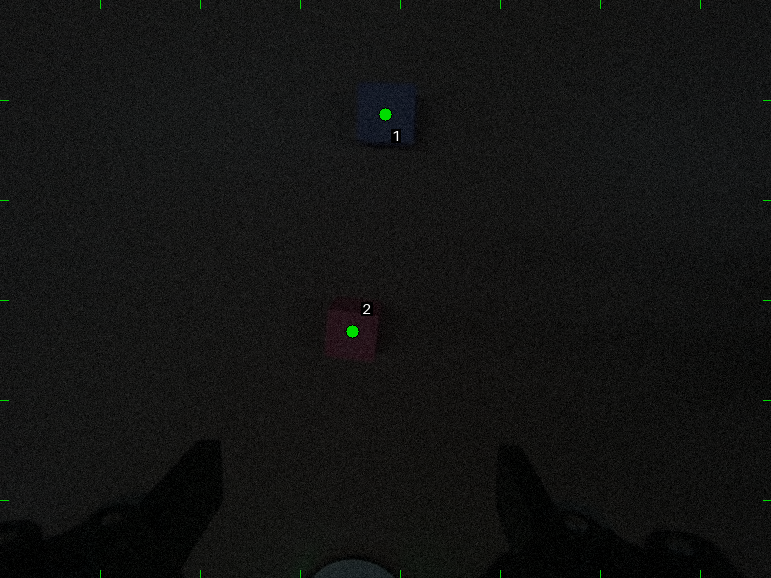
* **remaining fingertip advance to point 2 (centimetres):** 38.5
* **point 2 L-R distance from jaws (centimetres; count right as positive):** -3.4
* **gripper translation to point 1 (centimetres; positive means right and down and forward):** (0.6, -22.1, 34.4)
